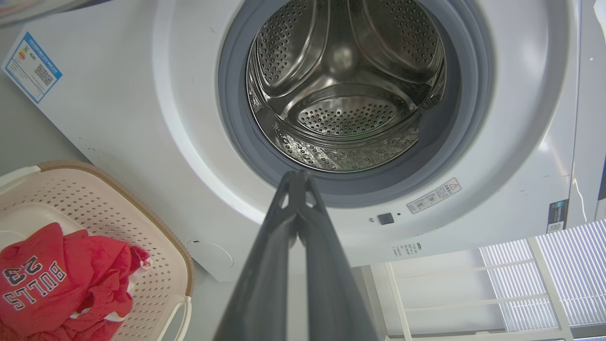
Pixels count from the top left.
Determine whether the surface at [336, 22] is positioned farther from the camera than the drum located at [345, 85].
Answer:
no
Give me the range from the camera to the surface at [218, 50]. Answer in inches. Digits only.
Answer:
11.7
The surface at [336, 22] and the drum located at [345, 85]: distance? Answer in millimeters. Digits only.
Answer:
166
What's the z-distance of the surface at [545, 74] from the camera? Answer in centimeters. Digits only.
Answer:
24.0
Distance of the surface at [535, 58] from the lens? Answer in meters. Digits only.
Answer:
0.237
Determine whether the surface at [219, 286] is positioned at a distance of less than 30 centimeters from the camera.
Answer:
no
